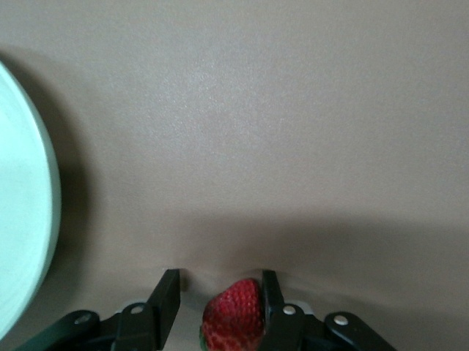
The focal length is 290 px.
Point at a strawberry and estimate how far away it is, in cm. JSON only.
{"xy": [231, 327], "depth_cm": 12.8}
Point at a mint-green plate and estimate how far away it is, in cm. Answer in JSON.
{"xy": [30, 183], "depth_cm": 15.7}
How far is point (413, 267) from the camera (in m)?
0.144
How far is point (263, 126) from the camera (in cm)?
14.9
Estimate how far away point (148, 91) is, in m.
0.154
